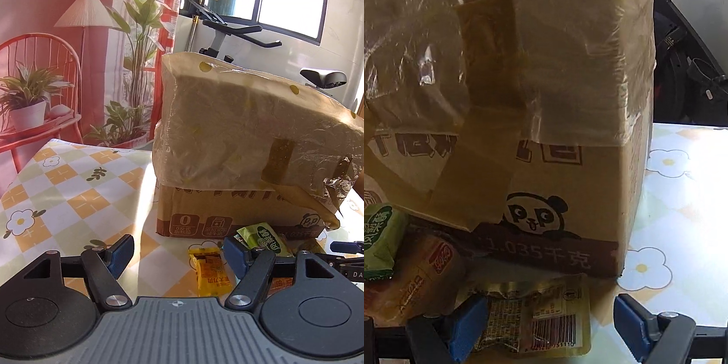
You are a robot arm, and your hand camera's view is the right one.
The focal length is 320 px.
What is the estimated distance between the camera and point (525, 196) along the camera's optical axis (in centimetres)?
18.1

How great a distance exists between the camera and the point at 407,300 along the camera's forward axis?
162 mm

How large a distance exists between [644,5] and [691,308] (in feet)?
0.594

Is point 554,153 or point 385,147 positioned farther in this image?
point 385,147

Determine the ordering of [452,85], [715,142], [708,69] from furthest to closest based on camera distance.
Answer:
1. [708,69]
2. [715,142]
3. [452,85]

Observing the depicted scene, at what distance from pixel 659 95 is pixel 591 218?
1.051m

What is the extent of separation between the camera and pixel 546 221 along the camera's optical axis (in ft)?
0.610

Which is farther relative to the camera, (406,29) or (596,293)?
(596,293)

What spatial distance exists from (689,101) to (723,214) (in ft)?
2.581

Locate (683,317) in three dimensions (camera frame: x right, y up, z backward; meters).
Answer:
(0.043, -0.041, -0.087)

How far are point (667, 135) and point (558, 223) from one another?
0.236 m

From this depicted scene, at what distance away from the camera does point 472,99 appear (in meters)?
0.152

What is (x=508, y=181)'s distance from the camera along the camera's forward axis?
135 mm

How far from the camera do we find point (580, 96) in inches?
5.34

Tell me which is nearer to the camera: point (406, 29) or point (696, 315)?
point (406, 29)

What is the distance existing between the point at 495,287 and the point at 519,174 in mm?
80

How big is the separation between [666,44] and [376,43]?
1.009 meters

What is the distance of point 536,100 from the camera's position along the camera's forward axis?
0.142 meters

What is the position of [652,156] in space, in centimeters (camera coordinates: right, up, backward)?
(10.9, 2.7, -32.1)

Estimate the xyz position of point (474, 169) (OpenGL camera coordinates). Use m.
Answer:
(-0.030, 0.006, -0.133)

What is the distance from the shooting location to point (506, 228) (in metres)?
0.202

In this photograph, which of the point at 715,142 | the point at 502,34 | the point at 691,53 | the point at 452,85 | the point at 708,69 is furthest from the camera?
the point at 691,53

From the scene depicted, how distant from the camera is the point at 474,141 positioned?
0.140m
